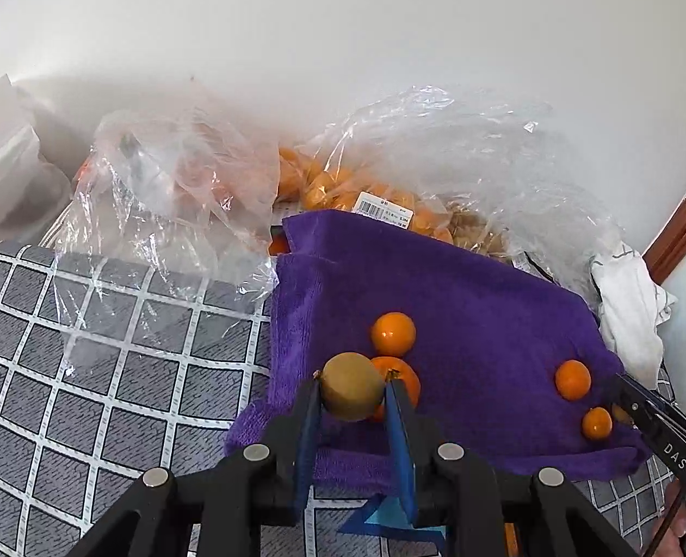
Say the depth of the spot at pixel x=221, y=228. Measure in cm. Answer in JSON. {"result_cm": 23.3}
How far from the camera would you say the spot at pixel x=228, y=72 is (cm)? Answer in JSON. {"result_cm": 31.2}
Checking: how far is the spot at pixel x=96, y=454 from my camera right now (cm)? Answer in JSON. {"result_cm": 12.9}
distance from camera to the spot at pixel x=488, y=320 (cm)? Answer in JSON. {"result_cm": 30.0}
Compute the norm of the vector from the spot at pixel x=96, y=454 to the spot at pixel x=221, y=228. Measure in cm. Answer in JSON. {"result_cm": 17.5}
